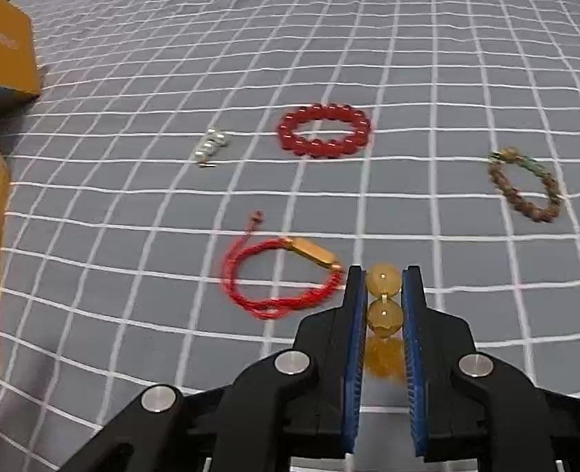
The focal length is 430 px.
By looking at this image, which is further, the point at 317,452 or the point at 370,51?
the point at 370,51

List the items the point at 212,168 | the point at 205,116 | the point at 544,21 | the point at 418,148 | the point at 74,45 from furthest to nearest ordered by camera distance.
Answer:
the point at 74,45, the point at 544,21, the point at 205,116, the point at 212,168, the point at 418,148

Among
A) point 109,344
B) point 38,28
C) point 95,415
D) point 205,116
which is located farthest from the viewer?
point 38,28

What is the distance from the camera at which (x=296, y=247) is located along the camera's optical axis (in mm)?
273

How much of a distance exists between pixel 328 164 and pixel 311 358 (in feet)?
0.840

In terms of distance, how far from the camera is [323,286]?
0.251 meters

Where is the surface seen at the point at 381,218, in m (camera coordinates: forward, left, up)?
(0.280, -0.060, 0.011)

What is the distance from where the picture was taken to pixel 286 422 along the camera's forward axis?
2.73 inches

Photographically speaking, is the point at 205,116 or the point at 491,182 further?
the point at 205,116

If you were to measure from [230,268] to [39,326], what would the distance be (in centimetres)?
16.0

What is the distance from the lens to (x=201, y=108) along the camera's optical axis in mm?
404

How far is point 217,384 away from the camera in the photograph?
23.3 cm

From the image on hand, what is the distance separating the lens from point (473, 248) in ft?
0.829

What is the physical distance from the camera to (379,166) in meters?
0.310

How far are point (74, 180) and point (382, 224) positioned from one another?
11.14 inches

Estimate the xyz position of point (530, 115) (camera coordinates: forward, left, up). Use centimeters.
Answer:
(31.6, -20.5, 10.2)

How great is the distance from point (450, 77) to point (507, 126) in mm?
92

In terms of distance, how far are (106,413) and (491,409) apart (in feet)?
0.783

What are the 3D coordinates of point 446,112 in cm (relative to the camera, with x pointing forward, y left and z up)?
(33.8, -13.3, 10.5)

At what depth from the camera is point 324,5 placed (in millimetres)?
529

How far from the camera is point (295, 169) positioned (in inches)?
12.76

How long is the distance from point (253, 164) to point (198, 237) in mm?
78

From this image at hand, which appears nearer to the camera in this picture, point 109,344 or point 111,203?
point 109,344
